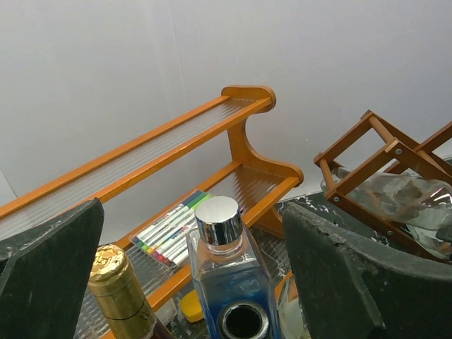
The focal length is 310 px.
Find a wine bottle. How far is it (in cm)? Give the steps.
Pixel: (114, 286)
Edge pixels: (102, 312), (141, 290)
Apparent size = sqrt((141 - 102)^2 + (312 - 290)^2) = 45 px
True size ≈ 2.7 cm
Depth = focal length * true size / apparent size = 310 * 2.7 / 45 = 18.6 cm
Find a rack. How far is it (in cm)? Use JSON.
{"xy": [256, 179], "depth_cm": 54.5}
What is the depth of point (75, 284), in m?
0.12
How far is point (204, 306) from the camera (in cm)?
23.5
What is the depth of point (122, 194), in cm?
69.3
